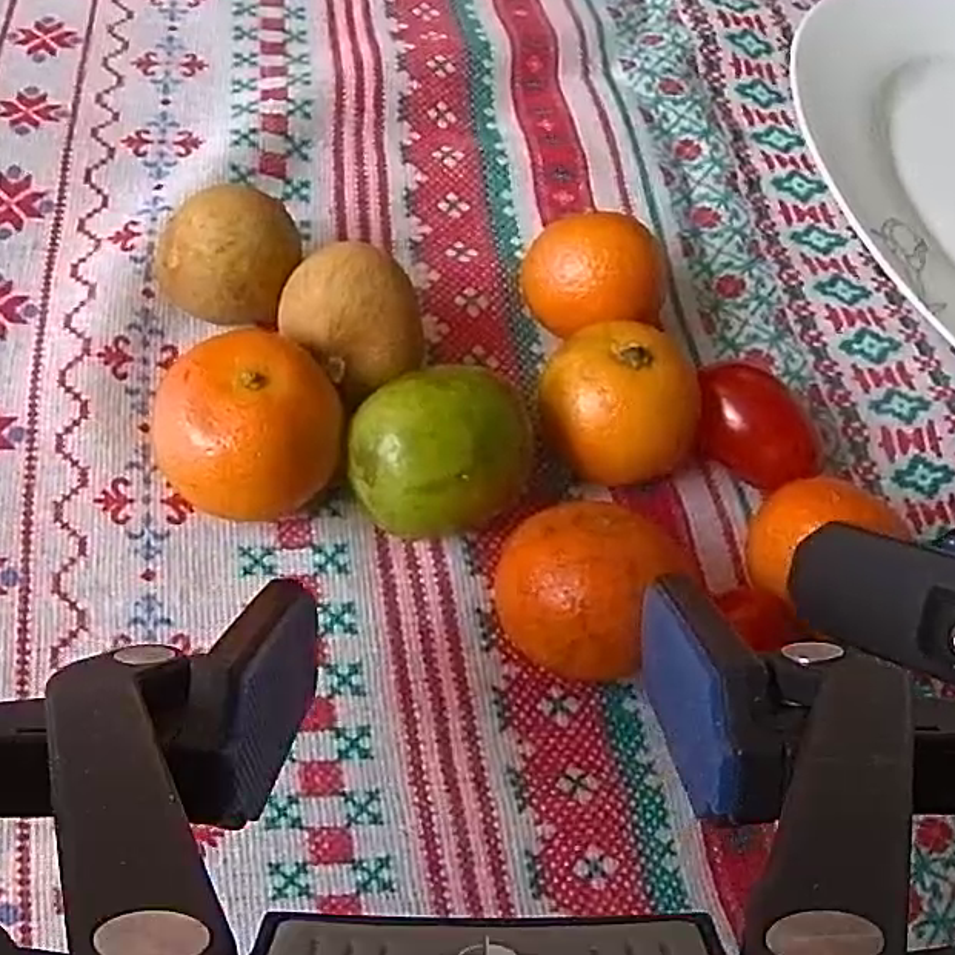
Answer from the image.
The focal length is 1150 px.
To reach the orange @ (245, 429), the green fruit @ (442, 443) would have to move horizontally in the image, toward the left.
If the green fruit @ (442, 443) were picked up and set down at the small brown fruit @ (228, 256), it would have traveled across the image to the left.
